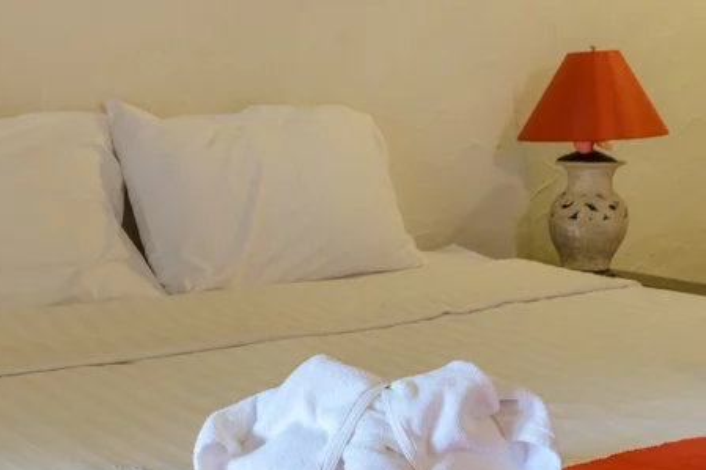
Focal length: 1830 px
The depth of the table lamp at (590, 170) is 4.00m.
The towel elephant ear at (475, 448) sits 2.25m from the camera.
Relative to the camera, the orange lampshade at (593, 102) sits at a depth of 3.91m.
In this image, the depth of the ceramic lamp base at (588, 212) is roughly 4.00m.
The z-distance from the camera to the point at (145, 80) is 3.64m.
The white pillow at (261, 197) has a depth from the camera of 3.49m.
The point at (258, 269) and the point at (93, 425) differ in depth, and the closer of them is the point at (93, 425).
